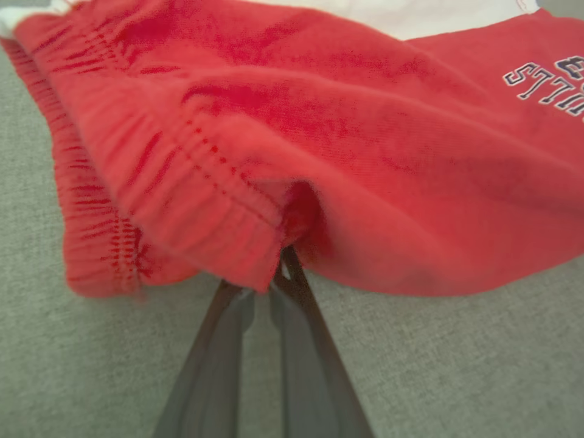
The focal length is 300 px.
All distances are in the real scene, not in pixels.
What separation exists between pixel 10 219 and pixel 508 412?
0.18 m

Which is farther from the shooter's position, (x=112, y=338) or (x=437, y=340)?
(x=437, y=340)

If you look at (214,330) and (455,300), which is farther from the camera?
(455,300)

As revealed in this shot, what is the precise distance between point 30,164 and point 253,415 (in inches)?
4.52

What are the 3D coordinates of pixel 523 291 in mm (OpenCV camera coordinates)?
(87, 27, 119)

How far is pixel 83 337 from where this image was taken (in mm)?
80

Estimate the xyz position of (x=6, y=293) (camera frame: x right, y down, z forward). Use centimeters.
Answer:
(-8.7, 2.3, 8.0)

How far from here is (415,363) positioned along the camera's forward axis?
0.10 m

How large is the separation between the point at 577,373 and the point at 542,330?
0.76 inches

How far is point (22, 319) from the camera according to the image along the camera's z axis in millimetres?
78

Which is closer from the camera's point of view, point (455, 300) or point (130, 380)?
point (130, 380)

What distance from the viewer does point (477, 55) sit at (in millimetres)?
168

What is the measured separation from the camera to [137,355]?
0.08m

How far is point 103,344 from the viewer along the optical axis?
81 millimetres

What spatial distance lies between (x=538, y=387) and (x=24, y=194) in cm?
19.1

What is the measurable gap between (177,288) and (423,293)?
0.08 metres

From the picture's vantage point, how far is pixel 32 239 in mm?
87

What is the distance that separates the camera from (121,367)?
0.263 ft

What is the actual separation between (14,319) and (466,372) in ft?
0.47

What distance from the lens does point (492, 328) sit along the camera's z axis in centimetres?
11.1

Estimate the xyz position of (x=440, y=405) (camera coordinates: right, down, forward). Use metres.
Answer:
(0.046, 0.058, 0.098)
